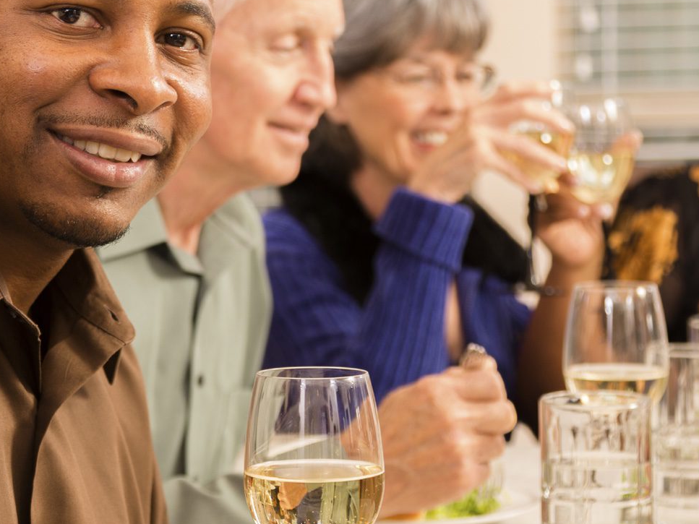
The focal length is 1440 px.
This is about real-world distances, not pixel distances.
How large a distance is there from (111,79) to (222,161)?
0.82m

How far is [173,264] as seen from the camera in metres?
1.94

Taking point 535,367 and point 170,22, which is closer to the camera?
point 170,22

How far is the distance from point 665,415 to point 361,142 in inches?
46.5

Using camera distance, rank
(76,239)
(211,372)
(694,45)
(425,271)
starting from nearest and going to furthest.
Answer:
(76,239)
(211,372)
(425,271)
(694,45)

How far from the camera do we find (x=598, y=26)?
3.91 metres

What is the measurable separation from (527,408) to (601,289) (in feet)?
2.86

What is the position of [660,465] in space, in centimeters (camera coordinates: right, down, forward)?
(36, 24, 173)

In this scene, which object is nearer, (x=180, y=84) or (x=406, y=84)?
(x=180, y=84)

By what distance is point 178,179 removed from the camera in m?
2.10

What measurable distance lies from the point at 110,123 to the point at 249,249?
36.0 inches

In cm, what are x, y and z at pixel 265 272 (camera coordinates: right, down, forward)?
(-14, 2, 238)

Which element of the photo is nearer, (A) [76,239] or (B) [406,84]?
(A) [76,239]

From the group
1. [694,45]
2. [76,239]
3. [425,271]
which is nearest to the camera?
[76,239]

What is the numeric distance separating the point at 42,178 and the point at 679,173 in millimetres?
1883

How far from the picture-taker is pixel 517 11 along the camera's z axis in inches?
150

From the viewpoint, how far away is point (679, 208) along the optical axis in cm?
288

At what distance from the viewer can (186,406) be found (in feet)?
6.29

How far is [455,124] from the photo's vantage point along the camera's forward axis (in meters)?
2.83

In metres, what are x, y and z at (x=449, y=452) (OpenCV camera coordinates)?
(0.11, 0.21, 1.60)

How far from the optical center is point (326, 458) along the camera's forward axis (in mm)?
1082

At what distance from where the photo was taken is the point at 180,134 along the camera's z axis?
4.58 ft

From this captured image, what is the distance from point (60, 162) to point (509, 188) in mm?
2642
